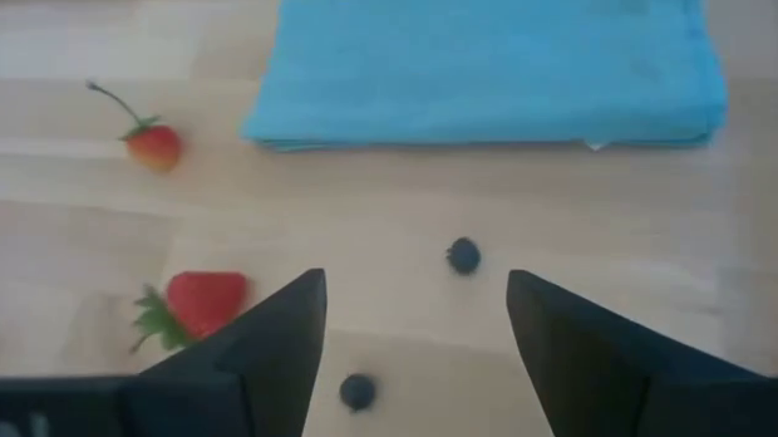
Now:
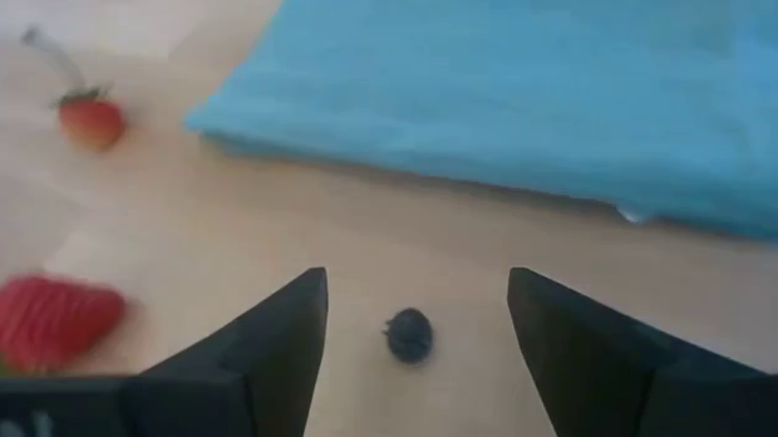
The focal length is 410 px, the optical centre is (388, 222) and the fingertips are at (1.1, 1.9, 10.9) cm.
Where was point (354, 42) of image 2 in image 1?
[355, 38]
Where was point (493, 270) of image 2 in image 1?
[513, 202]
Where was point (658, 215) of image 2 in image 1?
[612, 142]
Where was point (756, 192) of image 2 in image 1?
[673, 118]
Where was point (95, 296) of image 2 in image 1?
[231, 279]
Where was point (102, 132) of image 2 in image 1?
[168, 154]
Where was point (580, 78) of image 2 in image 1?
[541, 44]
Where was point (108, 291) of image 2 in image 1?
[235, 274]
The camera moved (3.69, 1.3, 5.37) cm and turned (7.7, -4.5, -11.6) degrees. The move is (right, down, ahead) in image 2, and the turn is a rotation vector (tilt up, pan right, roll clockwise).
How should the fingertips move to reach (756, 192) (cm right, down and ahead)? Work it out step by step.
Same point in image 1: (673, 118)
Lens distortion: small
Corrected for the turn = (673, 118) rotated by (-7.7, 4.5, 11.6) degrees = (729, 235)
Parallax in y = 235 - 192 = 43 px
Pixels from centre = 235 - 222 = 13 px
Depth = (focal length × move down - pixels from centre × move ahead) / parallax = (410 × 1.3 - 13 × 5.37) / 43 = (533 - 69.81) / 43 = 463.19 / 43 = 10.8 cm
Right of the camera = (x - centre x) × depth / focal length = (756 - 388) × 10.8 / 410 = 9.7 cm
Down from the camera = (y - centre y) × depth / focal length = (192 - 222) × 10.8 / 410 = -0.8 cm
Offset = (right, down, depth) - fingertips = (9.7, -0.8, 10.8) - (1.1, 1.9, 10.9) = (8.6, -2.7, -0.1) cm
Would closing now pinch that exact spot? no
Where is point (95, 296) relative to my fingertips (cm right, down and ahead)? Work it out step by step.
Same point in image 1: (231, 279)
Lens distortion: small
Corrected for the turn = (231, 279) rotated by (-7.7, 4.5, 11.6) degrees = (250, 304)
Parallax in x = 250 - 95 = 155 px
Pixels from centre = 250 - 388 = -138 px
Depth = (focal length × move right - pixels from centre × move ahead) / parallax = (410 × 3.69 - (-138) × 5.37) / 155 = (1512.9 - (-741.06)) / 155 = 2253.96 / 155 = 14.5 cm
Right of the camera ≈ -10.5 cm
Down from the camera ≈ 2.7 cm
Offset = (right, down, depth) - fingertips = (-10.5, 2.7, 14.5) - (1.1, 1.9, 10.9) = (-11.6, 0.8, 3.6) cm
Would closing now pinch that exact spot? no
